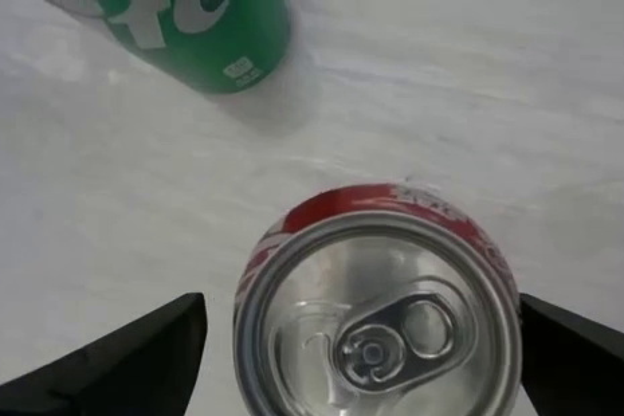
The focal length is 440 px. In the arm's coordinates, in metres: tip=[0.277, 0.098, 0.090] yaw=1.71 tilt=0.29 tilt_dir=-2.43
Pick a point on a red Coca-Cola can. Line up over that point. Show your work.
Red Coca-Cola can: at (377, 345)
Going straight down, the gripper lands at: (362, 317)
Error right in the picture ≈ 0.005 m
Error up in the picture ≈ 0.000 m
Picture right, in the arm's axes = (cos(yaw), sin(yaw)) = (cos(1.71), sin(1.71)) = (-0.139, 0.990)
Picture up, in the arm's axes = (-sin(yaw), cos(yaw)) = (-0.990, -0.139)
Move = error right × picture right + error up × picture up = 0.005 × (-0.139, 0.990) + 0.000 × (-0.990, -0.139) = (-0.001, 0.005) m
New position = tip + move = (0.277, 0.098) + (-0.001, 0.005) = (0.276, 0.103) m
Distance to move = √((-0.001)² + 0.005²) = 0.005 m
Lined up before the move (within 0.02 m)? 0.005 < 0.02, so yes
